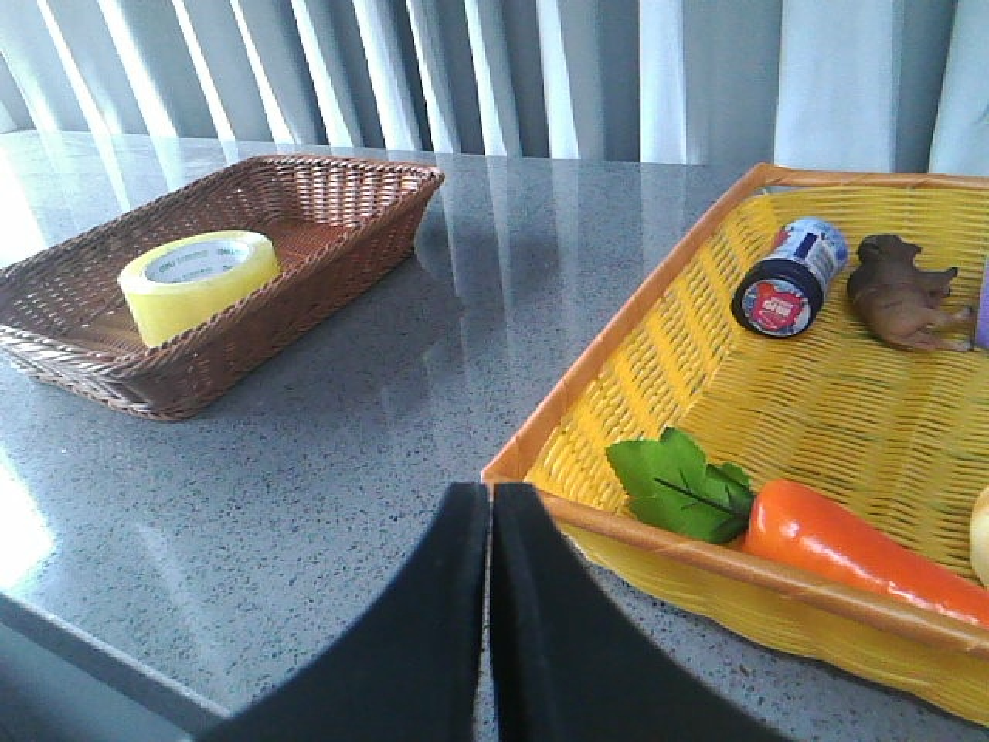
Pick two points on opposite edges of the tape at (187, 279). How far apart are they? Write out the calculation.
Actual size ~ 11.4 cm
Opposite edges: (130, 309), (270, 239)
Apparent size = sqrt((270 - 130)**2 + (309 - 239)**2) = 157 px
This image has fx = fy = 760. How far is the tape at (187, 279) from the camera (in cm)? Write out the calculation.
Depth = focal length * actual size / apparent size = 760 * 11.4 / 157 = 55.2 cm
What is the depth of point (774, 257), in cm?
47.1
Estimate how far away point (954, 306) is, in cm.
46.6
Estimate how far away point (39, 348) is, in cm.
49.2
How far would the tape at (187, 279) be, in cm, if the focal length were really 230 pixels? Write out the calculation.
Depth = focal length * actual size / apparent size = 230 * 11.4 / 157 = 16.7 cm
